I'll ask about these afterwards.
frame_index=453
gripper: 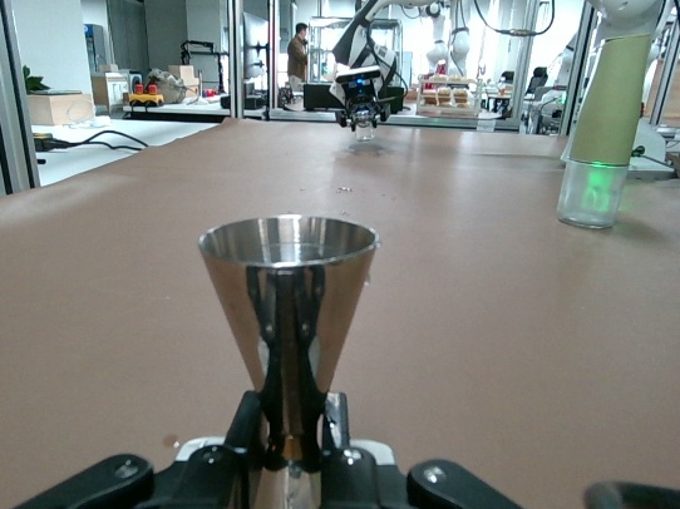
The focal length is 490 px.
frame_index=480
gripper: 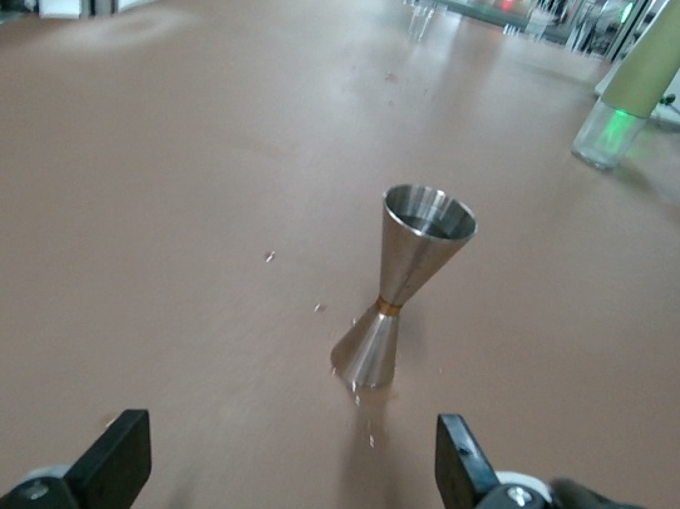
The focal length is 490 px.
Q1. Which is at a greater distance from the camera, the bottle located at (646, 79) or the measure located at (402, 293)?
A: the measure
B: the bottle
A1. B

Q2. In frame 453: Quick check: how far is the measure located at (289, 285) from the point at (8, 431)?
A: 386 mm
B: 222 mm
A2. B

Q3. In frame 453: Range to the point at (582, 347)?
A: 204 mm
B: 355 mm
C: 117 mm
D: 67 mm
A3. B

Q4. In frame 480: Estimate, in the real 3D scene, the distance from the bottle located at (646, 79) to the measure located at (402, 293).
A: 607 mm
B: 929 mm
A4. A

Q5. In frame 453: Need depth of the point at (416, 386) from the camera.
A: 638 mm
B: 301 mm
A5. B

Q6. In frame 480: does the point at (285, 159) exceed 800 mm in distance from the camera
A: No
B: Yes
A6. A

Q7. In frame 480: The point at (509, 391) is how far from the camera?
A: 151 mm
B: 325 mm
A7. B

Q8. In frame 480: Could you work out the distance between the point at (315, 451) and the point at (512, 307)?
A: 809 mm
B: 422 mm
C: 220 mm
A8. C

